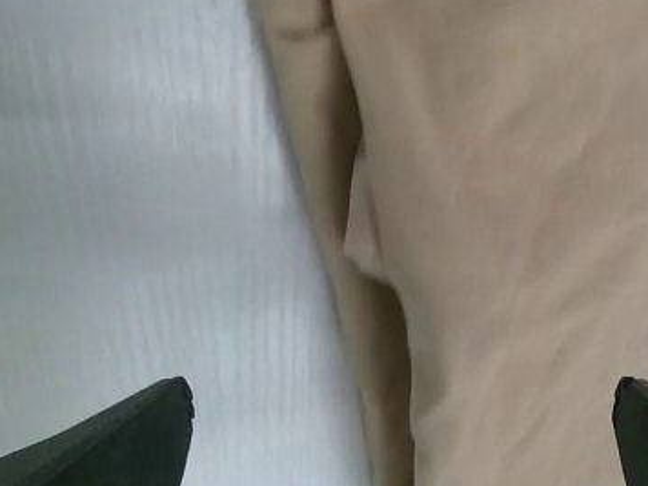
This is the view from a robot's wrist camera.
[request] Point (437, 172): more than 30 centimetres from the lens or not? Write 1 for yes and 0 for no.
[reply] 0
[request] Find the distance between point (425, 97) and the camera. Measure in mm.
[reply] about 201 millimetres
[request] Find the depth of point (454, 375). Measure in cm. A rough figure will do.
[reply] about 20 centimetres
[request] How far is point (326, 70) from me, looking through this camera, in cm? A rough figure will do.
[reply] about 21 centimetres
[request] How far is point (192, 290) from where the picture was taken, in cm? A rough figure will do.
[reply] about 22 centimetres
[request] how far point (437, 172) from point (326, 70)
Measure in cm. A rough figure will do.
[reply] about 4 centimetres
